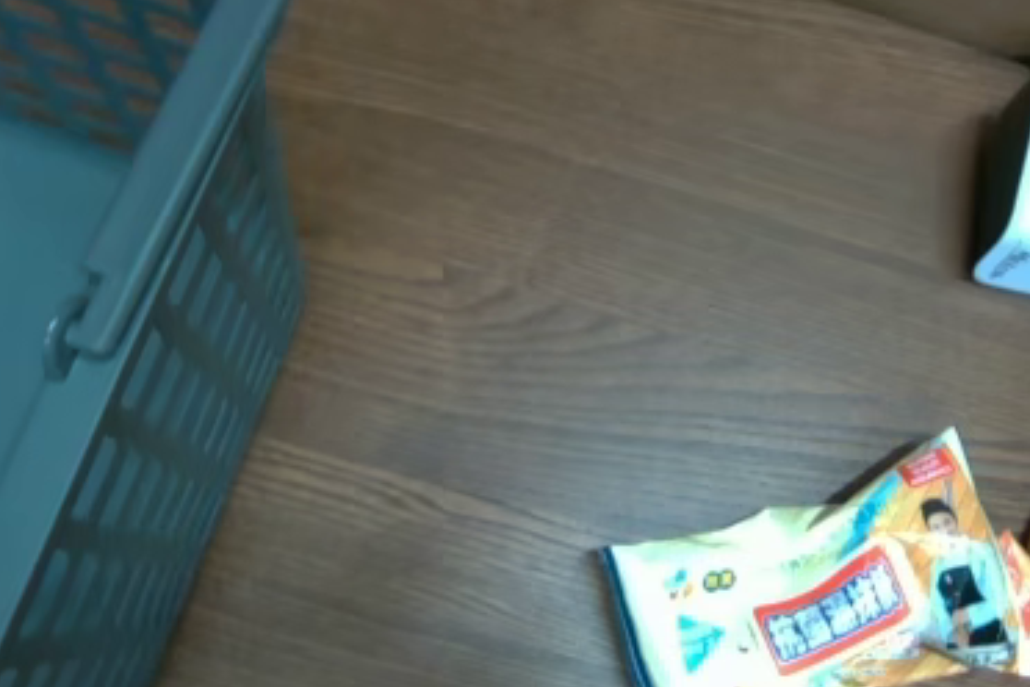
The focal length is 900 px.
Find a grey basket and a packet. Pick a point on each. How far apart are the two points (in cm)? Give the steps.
Grey basket: at (20, 259), depth ≈ 46.2 cm
Packet: at (796, 610), depth ≈ 47.5 cm
Gap across the image ≈ 44.3 cm
Depth gap = 47.5 − 46.2 = 1.3 cm
Distance = √(gap across the image² + depth gap²) = √(44.3² + 1.3²) = 44.3 cm
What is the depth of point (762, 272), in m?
0.546
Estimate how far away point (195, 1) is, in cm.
32.9
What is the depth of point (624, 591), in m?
0.478
